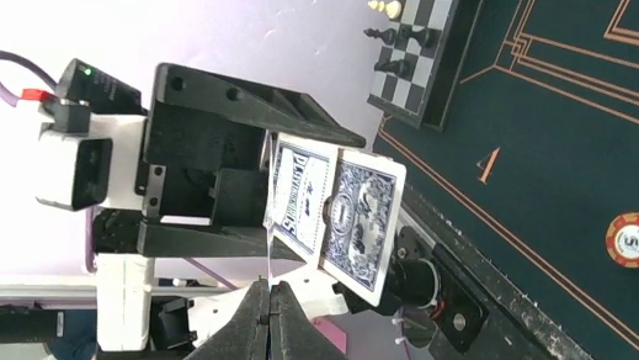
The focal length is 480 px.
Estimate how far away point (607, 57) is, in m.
0.43
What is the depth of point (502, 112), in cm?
54.4
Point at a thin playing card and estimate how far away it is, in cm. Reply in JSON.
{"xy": [304, 170], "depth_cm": 26.9}
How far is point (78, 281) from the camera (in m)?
0.82
